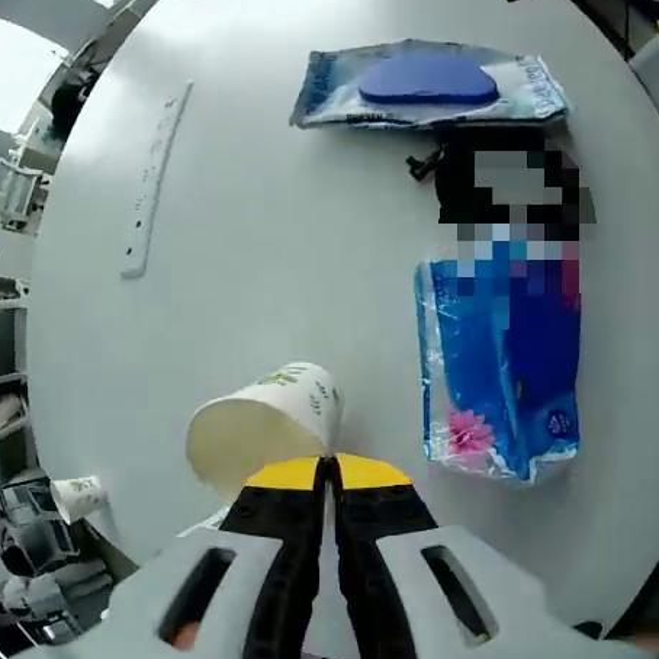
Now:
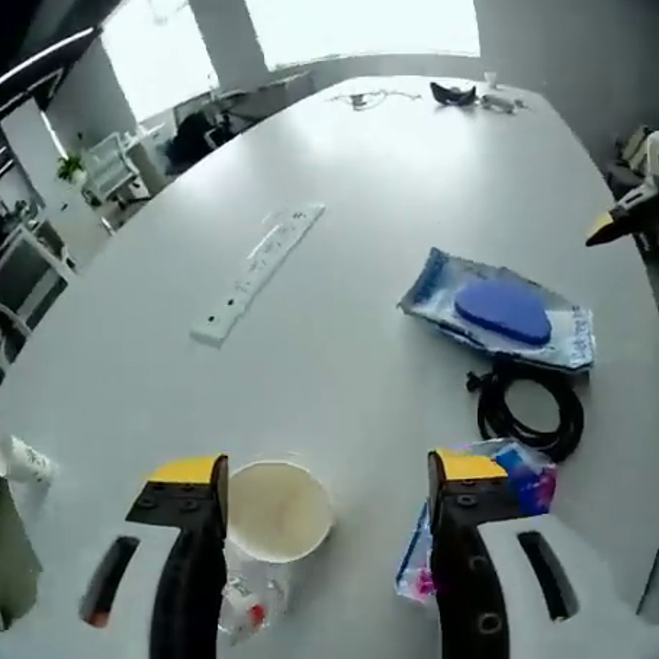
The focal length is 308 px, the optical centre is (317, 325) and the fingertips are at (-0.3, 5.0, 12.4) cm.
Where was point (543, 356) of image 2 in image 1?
[496, 112]
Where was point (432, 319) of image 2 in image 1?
[336, 119]
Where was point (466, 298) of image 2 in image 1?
[371, 83]
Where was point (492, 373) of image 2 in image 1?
[439, 151]
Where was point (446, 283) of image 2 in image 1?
[341, 79]
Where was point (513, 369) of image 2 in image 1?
[463, 140]
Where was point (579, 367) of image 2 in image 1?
[551, 117]
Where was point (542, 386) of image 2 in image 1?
[511, 153]
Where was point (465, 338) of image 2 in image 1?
[385, 123]
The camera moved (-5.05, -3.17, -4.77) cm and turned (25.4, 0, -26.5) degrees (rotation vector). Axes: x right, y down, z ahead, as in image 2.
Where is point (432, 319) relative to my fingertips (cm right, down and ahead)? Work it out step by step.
In image 1: (336, 119)
Lens distortion: too large to triangulate
Depth ≈ 28.5 cm
Right of the camera ≈ 11.2 cm
Down from the camera ≈ -0.6 cm
From the fingertips = (right, down, depth) − fingertips = (11.2, -0.6, 28.5) − (-0.3, 5.0, 12.4) = (11.5, -5.6, 16.1) cm
Between the fingers? no
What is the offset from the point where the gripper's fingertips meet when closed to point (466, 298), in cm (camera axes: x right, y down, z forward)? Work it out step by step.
In image 1: (371, 83)
Lens distortion: too large to triangulate
Depth ≈ 29.3 cm
Right of the camera ≈ 15.5 cm
Down from the camera ≈ -2.9 cm
From the fingertips = (right, down, depth) − fingertips = (15.5, -2.9, 29.3) − (-0.3, 5.0, 12.4) = (15.8, -7.9, 16.9) cm
Between the fingers? no
